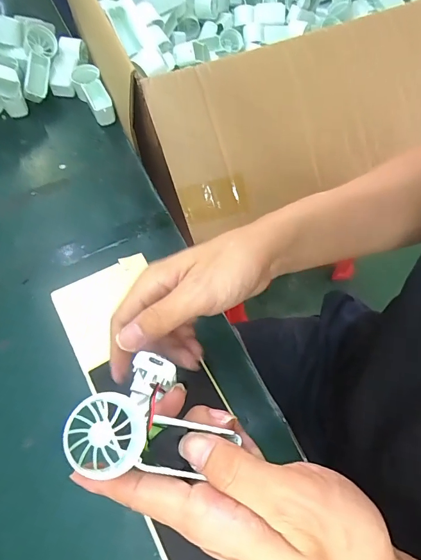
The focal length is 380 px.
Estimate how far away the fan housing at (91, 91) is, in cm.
53.2
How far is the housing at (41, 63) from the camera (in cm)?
53.8
